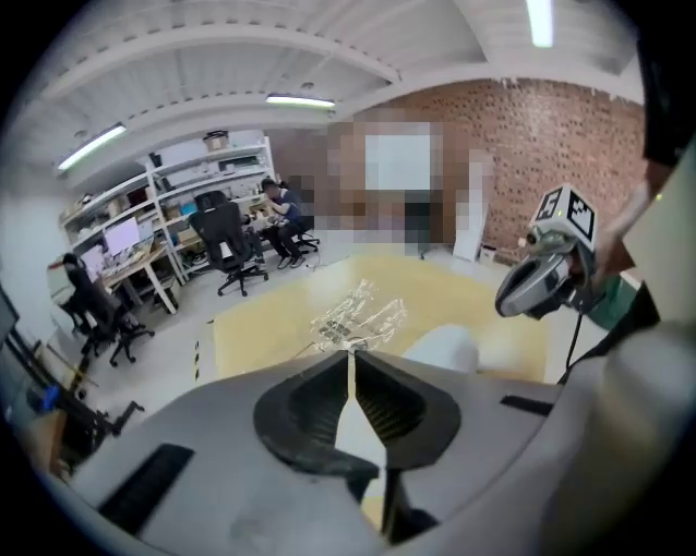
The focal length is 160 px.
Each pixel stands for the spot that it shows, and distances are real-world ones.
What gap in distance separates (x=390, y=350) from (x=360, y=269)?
0.287 metres

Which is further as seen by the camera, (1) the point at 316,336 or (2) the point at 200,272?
(2) the point at 200,272

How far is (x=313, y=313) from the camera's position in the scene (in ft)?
1.201

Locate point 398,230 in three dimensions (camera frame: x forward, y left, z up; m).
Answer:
(2.629, -0.853, 0.797)

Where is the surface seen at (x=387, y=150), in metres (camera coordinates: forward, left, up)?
(2.018, -0.590, 1.879)

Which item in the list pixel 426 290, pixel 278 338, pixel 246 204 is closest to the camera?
pixel 278 338

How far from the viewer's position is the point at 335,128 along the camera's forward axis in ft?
9.622

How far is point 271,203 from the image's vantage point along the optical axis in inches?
77.88

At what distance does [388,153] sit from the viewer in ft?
6.654

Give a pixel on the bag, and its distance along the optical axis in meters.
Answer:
[359,312], 0.358 meters

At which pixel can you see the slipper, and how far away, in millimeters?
[441,349], 227 millimeters

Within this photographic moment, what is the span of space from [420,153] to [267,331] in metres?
2.497

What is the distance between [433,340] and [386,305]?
5.50 inches

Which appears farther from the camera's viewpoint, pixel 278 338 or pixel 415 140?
pixel 415 140

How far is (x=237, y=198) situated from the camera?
2.205m

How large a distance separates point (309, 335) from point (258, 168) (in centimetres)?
311.0

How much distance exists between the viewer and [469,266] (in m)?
1.887

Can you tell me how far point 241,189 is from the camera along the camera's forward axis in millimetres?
2296

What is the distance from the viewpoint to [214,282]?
1.998 meters
